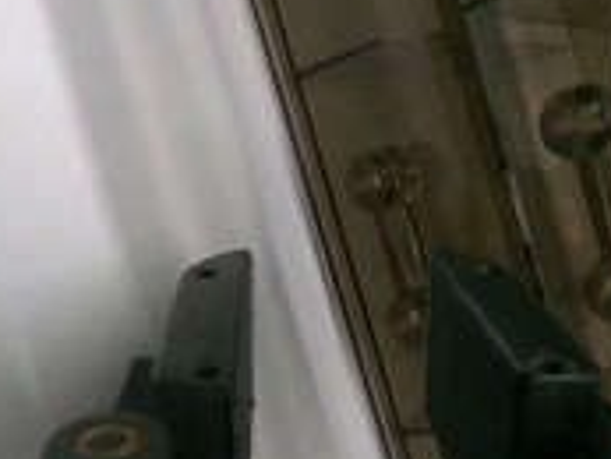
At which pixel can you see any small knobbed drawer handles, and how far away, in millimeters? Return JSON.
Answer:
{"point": [393, 245], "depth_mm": 137}
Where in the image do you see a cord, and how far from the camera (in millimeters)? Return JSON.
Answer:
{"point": null, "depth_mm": null}
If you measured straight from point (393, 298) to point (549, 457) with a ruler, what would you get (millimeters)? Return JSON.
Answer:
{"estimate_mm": 72}
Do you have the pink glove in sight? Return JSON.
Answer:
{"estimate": false}
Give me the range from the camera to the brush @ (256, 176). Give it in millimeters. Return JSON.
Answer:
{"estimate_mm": null}
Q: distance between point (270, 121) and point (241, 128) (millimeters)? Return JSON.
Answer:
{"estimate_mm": 8}
